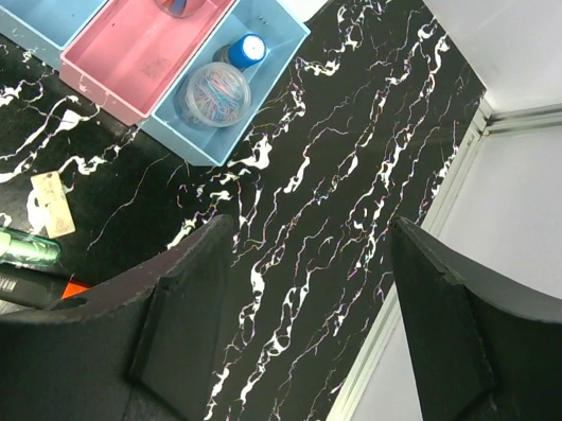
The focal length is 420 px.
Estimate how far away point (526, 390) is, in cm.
5.8
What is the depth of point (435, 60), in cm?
63.1
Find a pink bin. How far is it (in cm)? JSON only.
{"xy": [132, 52], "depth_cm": 39.3}
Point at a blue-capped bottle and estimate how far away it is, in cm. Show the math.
Pixel: (247, 52)
Edge pixels: (234, 42), (247, 67)
Apparent span = √((247 - 234)² + (67 - 42)²) = 28 px
Physical span ≈ 2.5 cm
Depth = focal length × physical span / apparent span = 420 × 2.5 / 28 = 37.5 cm
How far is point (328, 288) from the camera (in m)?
0.508
